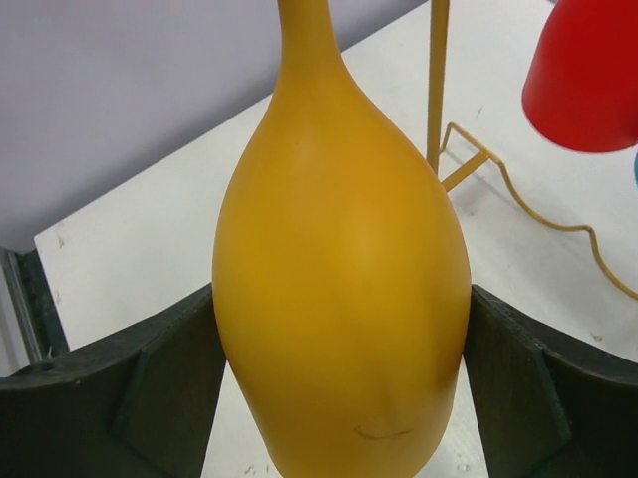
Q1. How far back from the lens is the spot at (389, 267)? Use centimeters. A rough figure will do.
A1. 9 cm.

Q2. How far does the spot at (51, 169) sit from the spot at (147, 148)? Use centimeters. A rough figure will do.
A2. 10 cm.

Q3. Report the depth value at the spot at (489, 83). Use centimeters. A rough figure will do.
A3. 50 cm.

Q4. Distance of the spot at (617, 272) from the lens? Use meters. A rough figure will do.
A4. 0.37 m.

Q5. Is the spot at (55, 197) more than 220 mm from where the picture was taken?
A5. Yes.

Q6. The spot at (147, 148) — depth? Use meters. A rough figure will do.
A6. 0.55 m.

